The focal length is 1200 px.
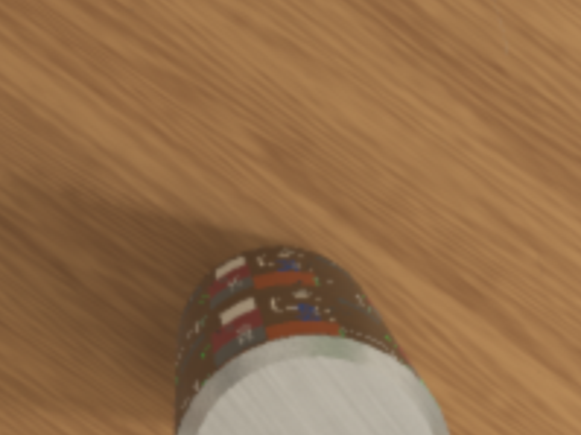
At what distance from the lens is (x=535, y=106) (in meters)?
0.40

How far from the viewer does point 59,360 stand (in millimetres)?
398

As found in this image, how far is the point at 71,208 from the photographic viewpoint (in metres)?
0.39

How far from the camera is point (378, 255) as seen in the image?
1.315 feet

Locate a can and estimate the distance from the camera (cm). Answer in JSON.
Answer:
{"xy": [302, 427], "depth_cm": 28.0}

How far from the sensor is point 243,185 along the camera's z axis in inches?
15.49

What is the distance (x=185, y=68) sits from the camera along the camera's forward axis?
1.266 feet
